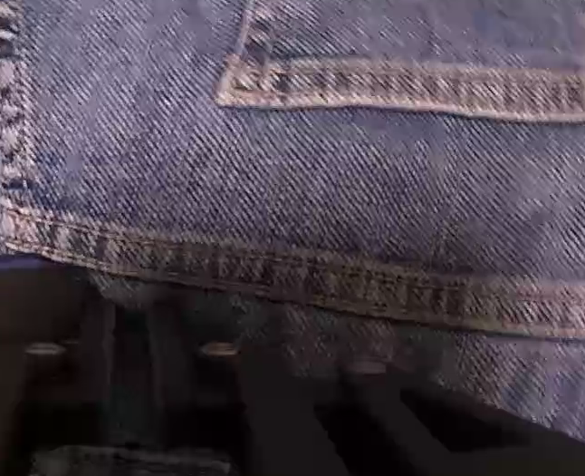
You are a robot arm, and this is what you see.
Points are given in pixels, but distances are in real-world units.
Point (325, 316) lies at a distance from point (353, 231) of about 0.021 metres.
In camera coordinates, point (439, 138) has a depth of 0.162 metres.
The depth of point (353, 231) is 0.161 metres.
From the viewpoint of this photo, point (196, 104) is 0.165 metres away.
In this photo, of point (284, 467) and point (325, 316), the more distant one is point (325, 316).
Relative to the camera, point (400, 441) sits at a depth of 0.073 metres.
